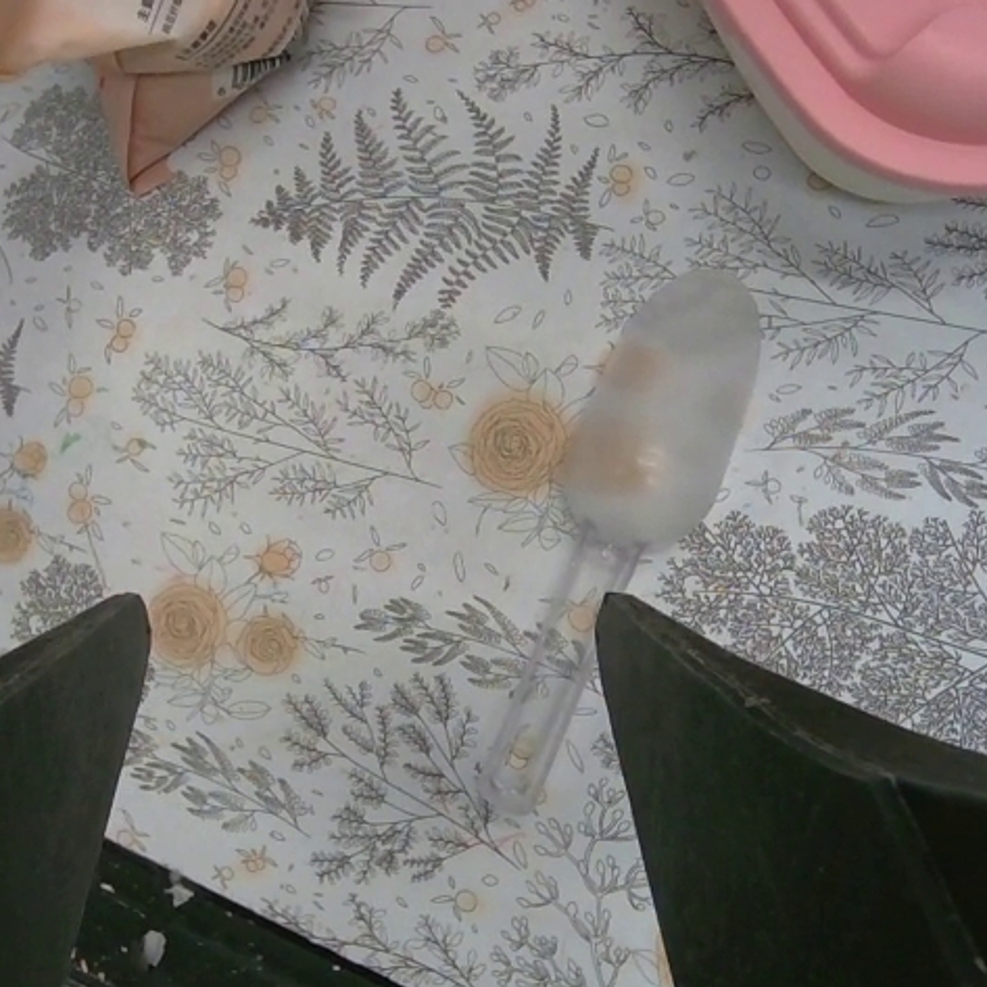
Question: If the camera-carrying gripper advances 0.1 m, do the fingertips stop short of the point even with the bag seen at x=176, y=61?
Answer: Yes

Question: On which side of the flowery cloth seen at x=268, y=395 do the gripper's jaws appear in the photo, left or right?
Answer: right

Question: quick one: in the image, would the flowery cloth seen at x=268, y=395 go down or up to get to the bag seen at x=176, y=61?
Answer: up

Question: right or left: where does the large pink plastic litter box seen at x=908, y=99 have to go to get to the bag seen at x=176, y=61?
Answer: left

